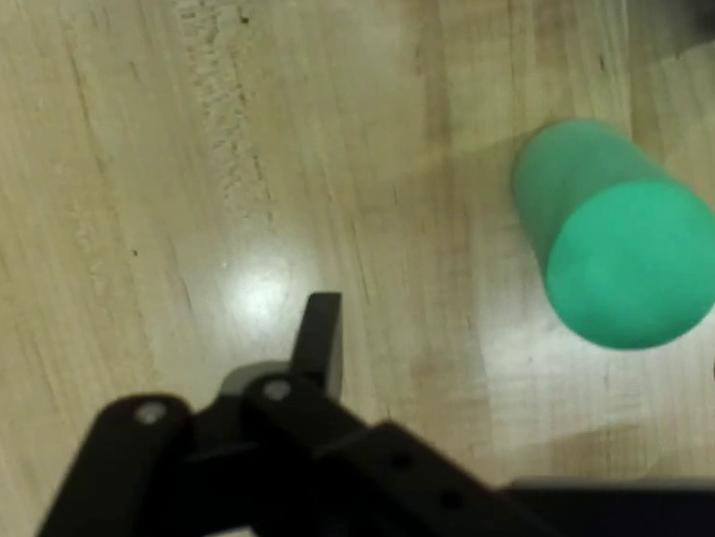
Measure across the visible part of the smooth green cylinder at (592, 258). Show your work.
Real size ~ 3.7 cm
Endpoints: (554, 307), (662, 170)
Size in pixels = sqrt((662 - 554)**2 + (307 - 170)**2) = 174 px
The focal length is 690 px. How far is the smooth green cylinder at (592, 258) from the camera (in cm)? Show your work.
Depth = focal length * real size / size in pixels = 690 * 3.7 / 174 = 14.7 cm
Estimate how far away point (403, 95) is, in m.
0.216
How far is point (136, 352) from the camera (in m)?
0.256
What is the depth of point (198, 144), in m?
0.227
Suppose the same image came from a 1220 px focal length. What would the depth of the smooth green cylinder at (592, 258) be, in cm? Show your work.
Depth = focal length * real size / size in pixels = 1220 * 3.7 / 174 = 25.9 cm
